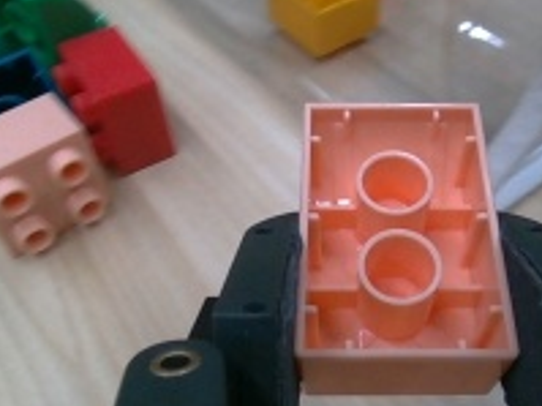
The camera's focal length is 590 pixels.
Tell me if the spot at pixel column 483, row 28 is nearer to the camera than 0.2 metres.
no
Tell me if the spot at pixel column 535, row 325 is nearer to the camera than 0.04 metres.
no
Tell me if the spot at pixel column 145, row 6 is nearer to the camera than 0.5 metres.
yes
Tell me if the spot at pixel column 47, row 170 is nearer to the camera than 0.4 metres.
yes
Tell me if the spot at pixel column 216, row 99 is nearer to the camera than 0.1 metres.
no
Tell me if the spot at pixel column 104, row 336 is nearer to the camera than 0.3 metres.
yes
